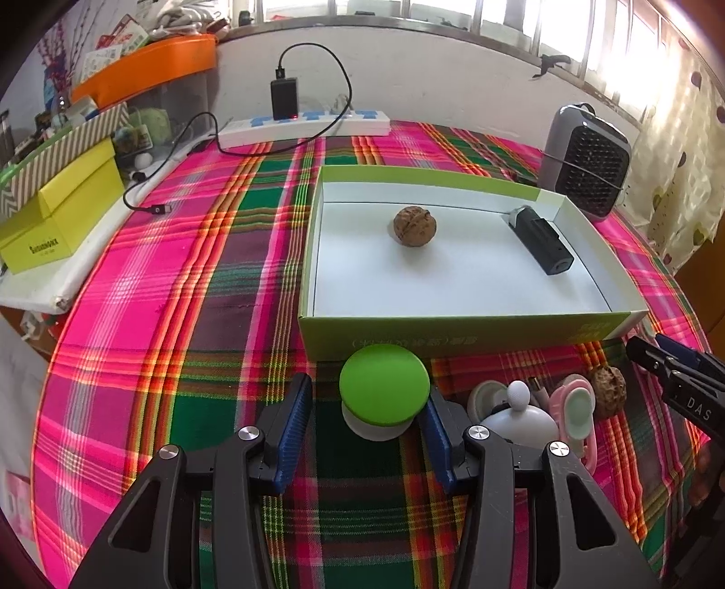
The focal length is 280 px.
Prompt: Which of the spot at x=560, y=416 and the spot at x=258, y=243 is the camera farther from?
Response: the spot at x=258, y=243

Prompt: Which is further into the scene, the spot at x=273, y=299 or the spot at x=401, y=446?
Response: the spot at x=273, y=299

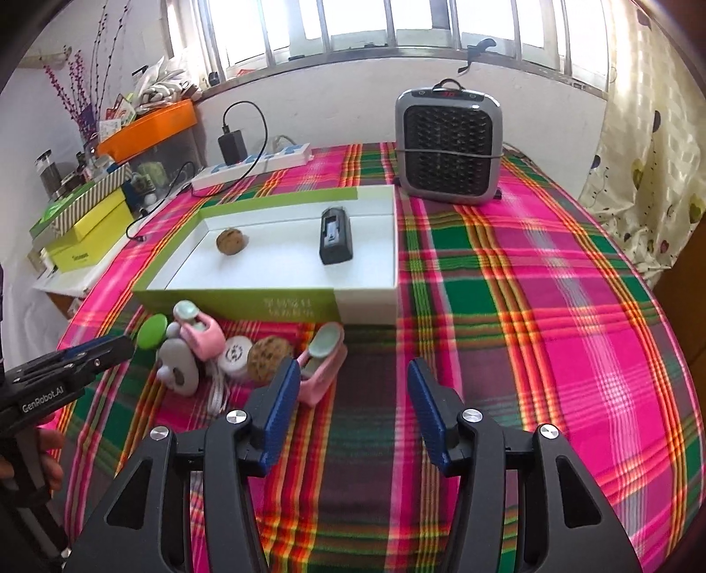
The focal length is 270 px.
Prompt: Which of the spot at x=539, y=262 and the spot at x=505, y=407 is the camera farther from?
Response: the spot at x=539, y=262

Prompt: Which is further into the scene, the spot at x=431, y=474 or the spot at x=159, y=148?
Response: the spot at x=159, y=148

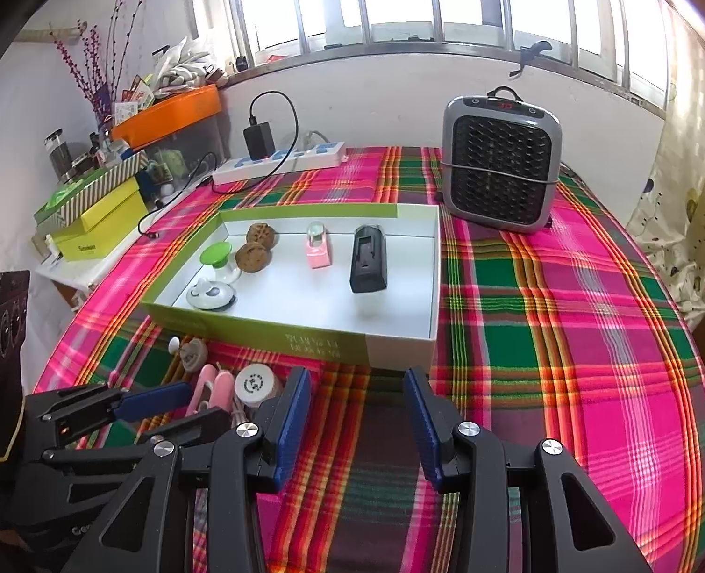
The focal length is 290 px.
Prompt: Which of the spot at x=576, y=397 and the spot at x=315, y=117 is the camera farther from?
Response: the spot at x=315, y=117

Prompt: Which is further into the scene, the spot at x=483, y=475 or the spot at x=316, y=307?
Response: the spot at x=316, y=307

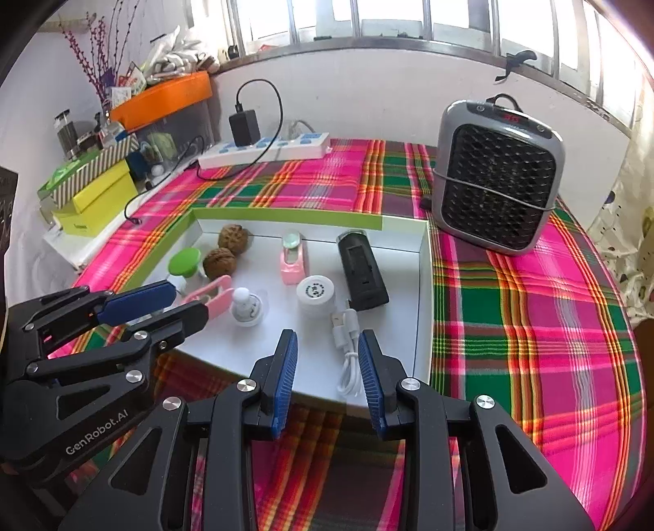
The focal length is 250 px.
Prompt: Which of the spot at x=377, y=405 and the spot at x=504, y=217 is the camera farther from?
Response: the spot at x=504, y=217

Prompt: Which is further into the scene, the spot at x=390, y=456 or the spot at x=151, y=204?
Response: the spot at x=151, y=204

